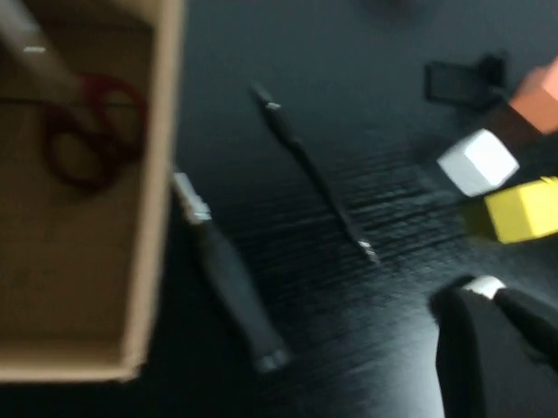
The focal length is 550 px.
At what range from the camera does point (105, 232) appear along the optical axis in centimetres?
32.4

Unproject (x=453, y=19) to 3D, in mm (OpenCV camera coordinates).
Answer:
(131, -142, 416)

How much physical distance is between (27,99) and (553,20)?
390 millimetres

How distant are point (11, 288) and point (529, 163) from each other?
354 millimetres

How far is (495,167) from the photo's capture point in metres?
0.368

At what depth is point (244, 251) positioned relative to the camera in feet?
1.116

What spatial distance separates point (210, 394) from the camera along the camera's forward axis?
318 mm

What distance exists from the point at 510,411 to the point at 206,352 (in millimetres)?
274

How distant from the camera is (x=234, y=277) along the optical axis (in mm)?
321

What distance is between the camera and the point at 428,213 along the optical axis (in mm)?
376

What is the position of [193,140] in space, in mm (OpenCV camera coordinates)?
(-55, -44, 350)

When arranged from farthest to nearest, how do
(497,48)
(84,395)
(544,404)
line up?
(497,48)
(84,395)
(544,404)

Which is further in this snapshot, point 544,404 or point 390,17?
point 390,17

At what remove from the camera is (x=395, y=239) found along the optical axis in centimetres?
36.6

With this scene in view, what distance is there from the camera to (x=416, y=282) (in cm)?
36.3

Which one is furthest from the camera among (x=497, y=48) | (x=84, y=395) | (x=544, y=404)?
(x=497, y=48)

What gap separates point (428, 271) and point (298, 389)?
0.117m

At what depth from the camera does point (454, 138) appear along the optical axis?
394 millimetres

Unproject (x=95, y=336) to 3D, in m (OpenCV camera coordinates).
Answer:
(-0.104, 0.072, 0.309)

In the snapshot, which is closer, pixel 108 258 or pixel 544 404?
pixel 544 404

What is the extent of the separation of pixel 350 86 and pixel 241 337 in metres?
0.187

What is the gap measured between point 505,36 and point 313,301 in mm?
255

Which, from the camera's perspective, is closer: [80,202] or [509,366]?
[509,366]
